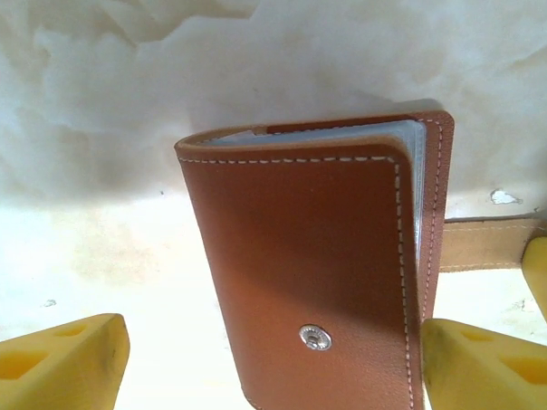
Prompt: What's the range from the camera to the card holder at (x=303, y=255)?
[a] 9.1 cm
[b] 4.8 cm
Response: a

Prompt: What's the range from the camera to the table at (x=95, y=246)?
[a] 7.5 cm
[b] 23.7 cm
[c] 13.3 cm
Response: c

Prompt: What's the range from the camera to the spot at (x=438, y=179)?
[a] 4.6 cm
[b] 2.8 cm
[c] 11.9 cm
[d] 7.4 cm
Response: c

